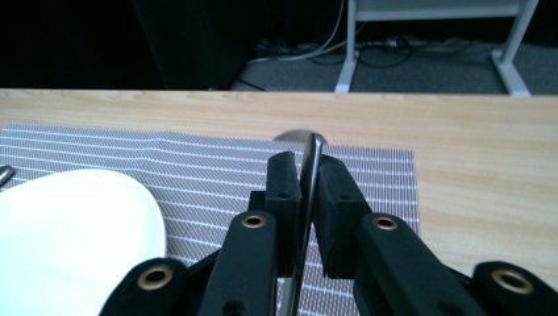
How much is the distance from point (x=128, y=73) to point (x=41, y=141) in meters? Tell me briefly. Measured in 3D, the distance from point (x=128, y=73) to point (x=41, y=141) is 1.200 meters.
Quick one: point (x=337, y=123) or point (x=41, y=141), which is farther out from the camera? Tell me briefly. Ranking point (x=41, y=141) and point (x=337, y=123) by depth, the farther comes out as point (x=41, y=141).
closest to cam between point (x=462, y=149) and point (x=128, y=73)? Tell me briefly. Out of point (x=462, y=149) and point (x=128, y=73), closest to the camera is point (x=462, y=149).
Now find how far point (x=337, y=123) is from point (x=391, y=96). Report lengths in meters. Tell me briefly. Point (x=391, y=96) and point (x=337, y=123) sit about 0.064 meters from each other.
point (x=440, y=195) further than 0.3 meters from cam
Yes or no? No.
